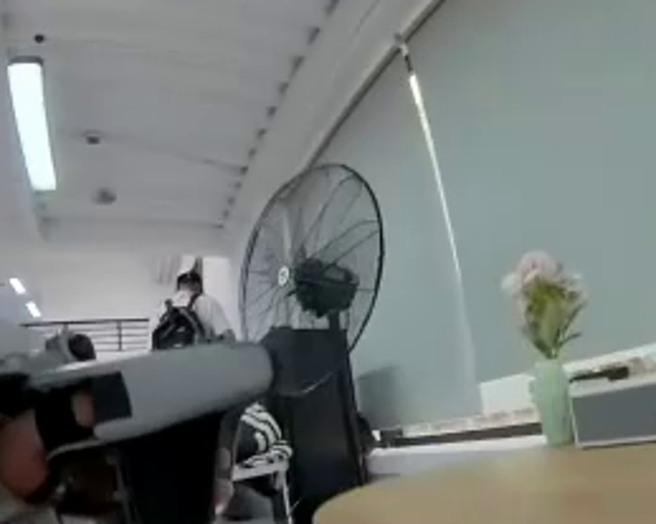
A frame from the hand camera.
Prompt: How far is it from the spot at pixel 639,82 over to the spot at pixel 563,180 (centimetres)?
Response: Around 39 centimetres, point to point.

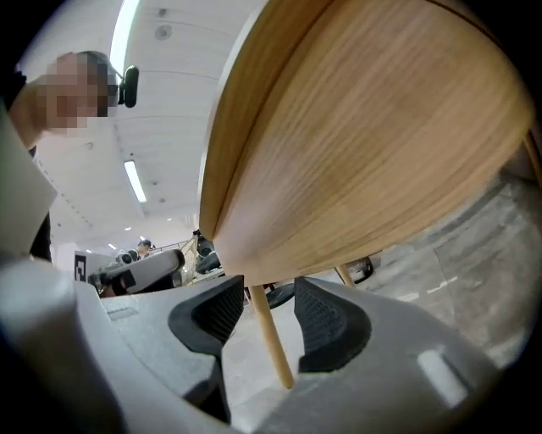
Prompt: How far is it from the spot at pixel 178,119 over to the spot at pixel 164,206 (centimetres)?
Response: Around 244 centimetres, point to point.

